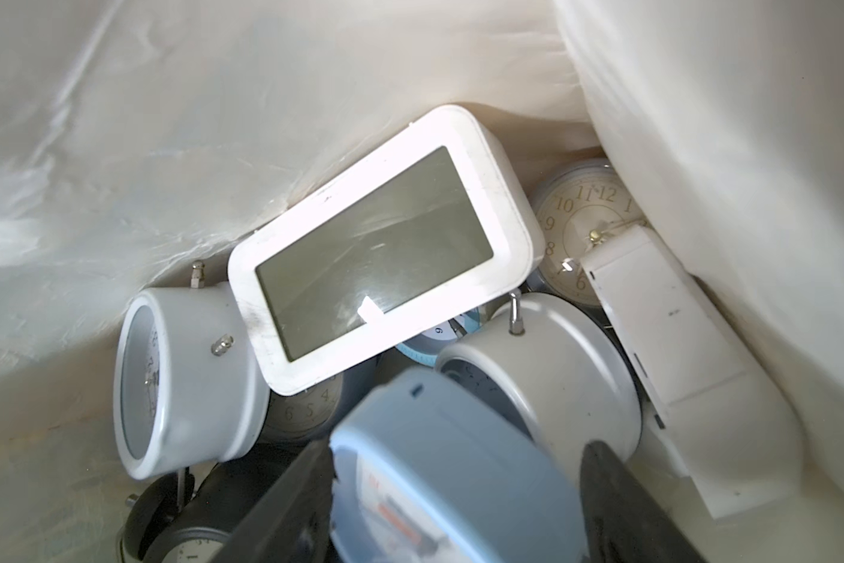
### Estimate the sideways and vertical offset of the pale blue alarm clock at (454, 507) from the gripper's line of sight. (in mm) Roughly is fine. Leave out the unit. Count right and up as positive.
(-1, -7)

